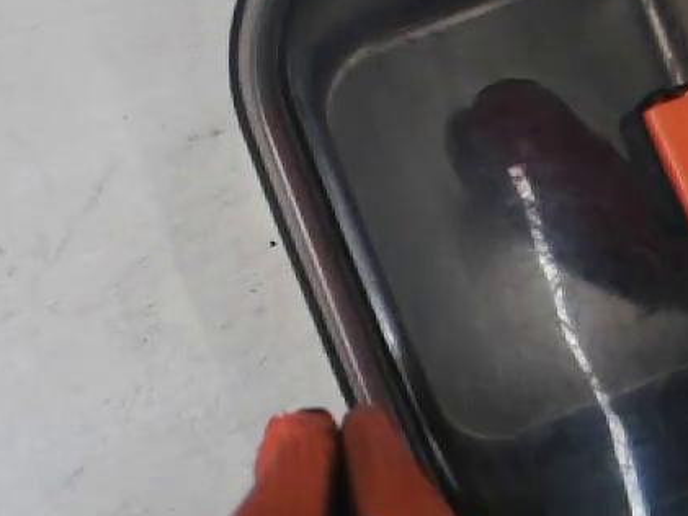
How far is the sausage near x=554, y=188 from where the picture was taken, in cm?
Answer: 22.5 cm.
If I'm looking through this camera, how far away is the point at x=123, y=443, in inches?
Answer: Approximately 8.7 in.
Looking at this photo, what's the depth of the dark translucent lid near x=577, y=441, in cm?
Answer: Maybe 22.7 cm.
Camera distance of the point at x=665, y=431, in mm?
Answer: Maybe 228 mm.
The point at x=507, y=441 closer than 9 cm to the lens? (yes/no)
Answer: No.
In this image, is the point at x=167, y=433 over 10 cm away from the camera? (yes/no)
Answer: Yes.
